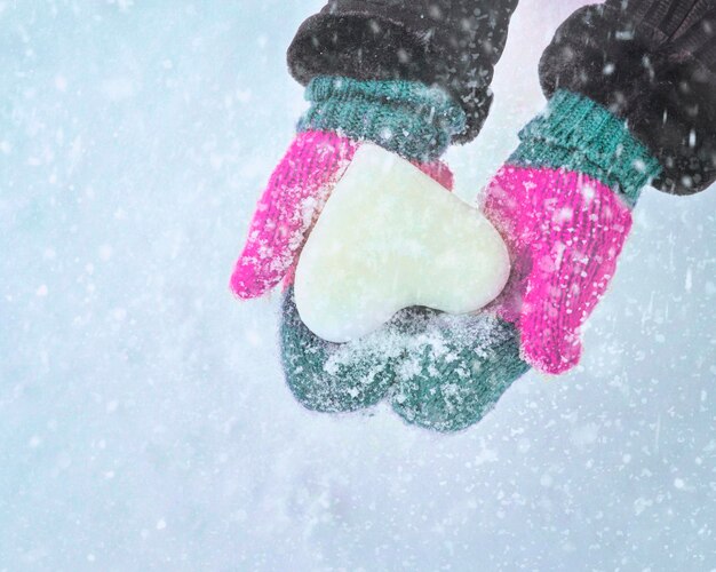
(1) What distance is the snow heart seen at 394,252 from the camera at (millimetres)?
Solution: approximately 753mm
(2) need distance the teal ribbed cuff seen at 386,114 to the knit mitten seen at 547,263
Give it in millimetres.
Solution: approximately 141mm
(3) Please report the distance between the lens and the knit mitten seen at 547,263. Give it in millimetres.
Solution: approximately 743mm
(4) Checking: how far is the teal ribbed cuff seen at 386,114 from my camera right now (millimetres)?
Solution: approximately 788mm
(5) Roughly how far is point 295,330 from the snow heart seen at 394,252 in the actual scene (millimetres)?
Solution: approximately 84mm
(6) Camera distance of point 295,330 (millimetres)?
Solution: approximately 786mm
(7) Looking at this photo, what's the depth of point 599,133 (millimetres)?
Solution: approximately 767mm
(8) Tell me how far into the scene point 564,172 sits, measured from the camera. Give it in millimetres.
Solution: approximately 759mm
